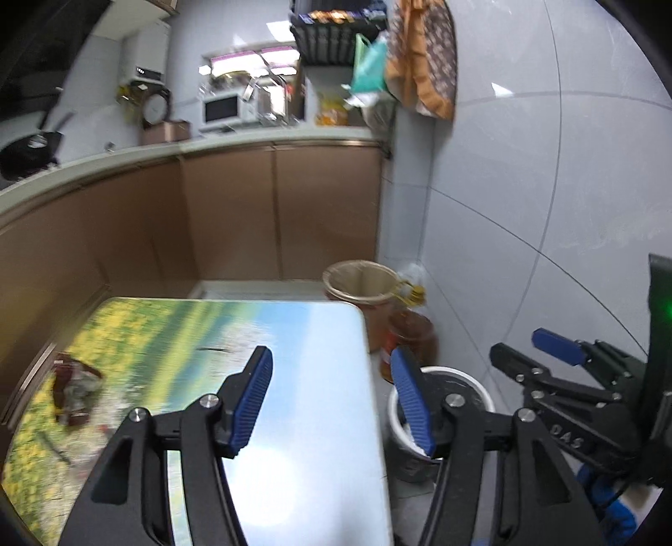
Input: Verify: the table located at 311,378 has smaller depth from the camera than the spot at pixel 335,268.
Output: yes
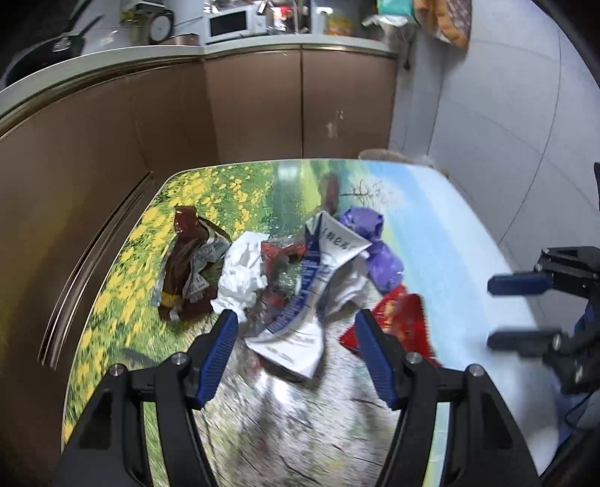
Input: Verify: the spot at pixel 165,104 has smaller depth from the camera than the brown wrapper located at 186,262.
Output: no
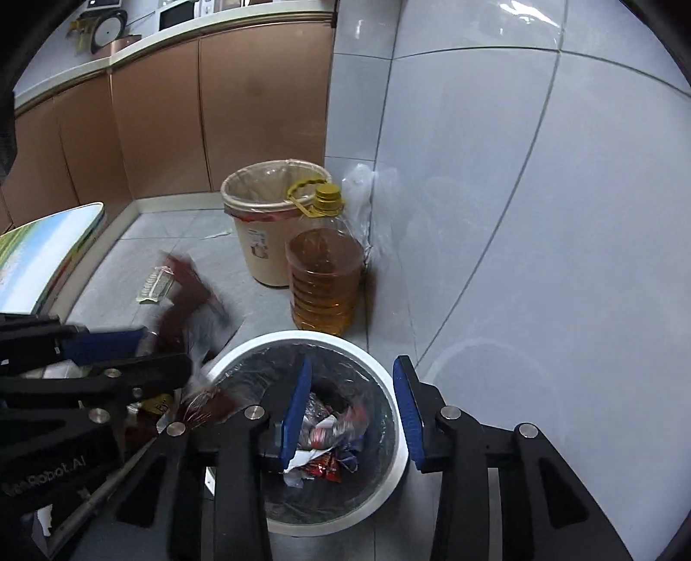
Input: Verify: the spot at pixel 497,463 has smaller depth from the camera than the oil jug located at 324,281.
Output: yes
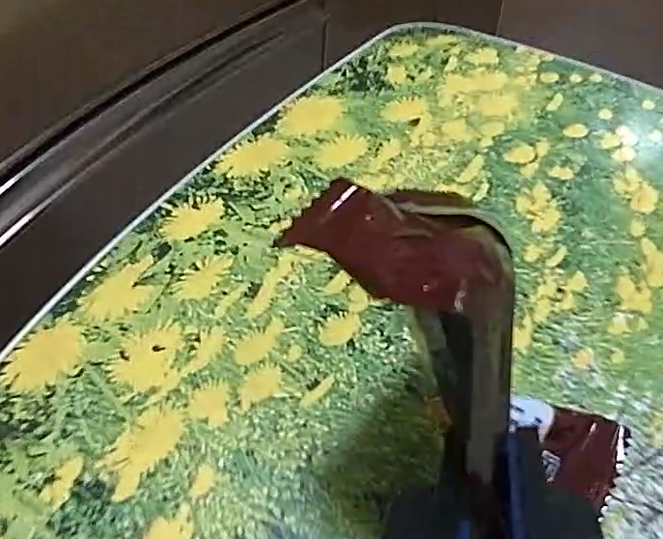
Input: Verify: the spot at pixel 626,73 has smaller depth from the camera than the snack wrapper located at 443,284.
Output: no
